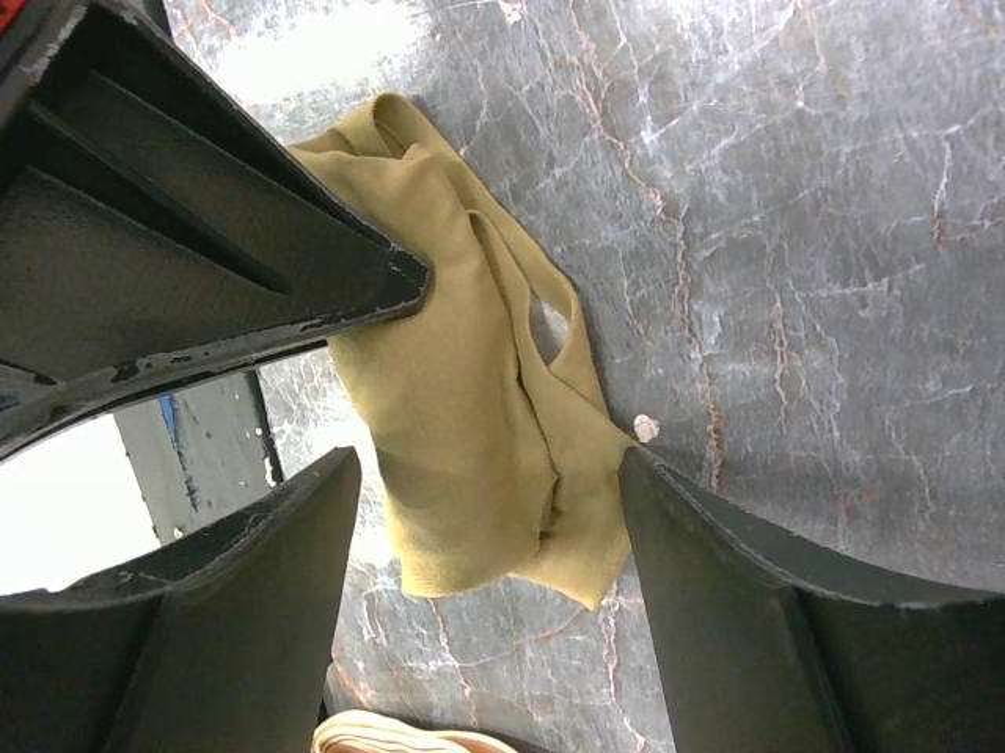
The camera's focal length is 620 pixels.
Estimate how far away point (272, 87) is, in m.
0.176
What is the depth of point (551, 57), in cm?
13.0
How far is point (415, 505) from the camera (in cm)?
14.8
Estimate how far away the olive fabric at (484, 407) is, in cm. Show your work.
Real size ≈ 13.2 cm
Edge pixels: (389, 94), (538, 582)
Size in the image = √((538 - 389)² + (582 - 94)²) = 510 px
Distance from the camera = focal length × real size / size in the image = 620 × 13.2 / 510 = 16.0 cm
